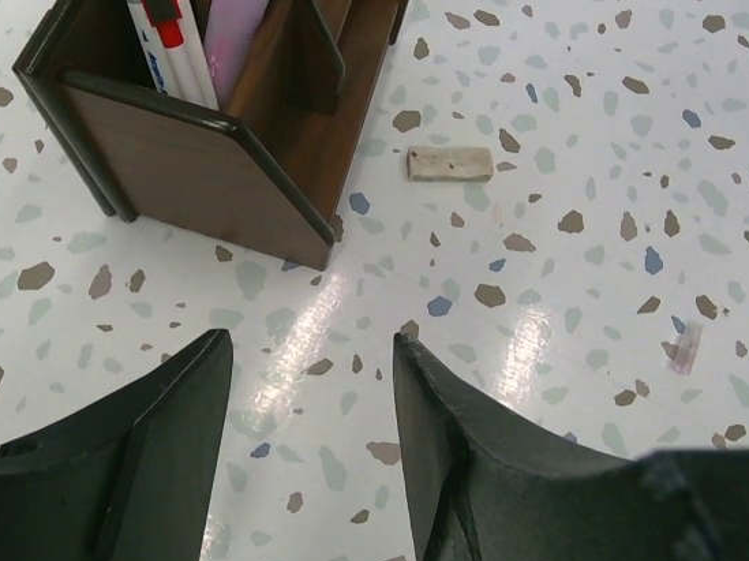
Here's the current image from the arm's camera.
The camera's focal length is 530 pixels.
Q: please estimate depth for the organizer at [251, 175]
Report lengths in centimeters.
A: 22.5 centimeters
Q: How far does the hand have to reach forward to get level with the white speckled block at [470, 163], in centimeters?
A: 19.1 centimeters
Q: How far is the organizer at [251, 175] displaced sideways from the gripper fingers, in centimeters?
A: left 2.9 centimeters
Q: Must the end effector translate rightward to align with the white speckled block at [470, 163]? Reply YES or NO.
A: YES
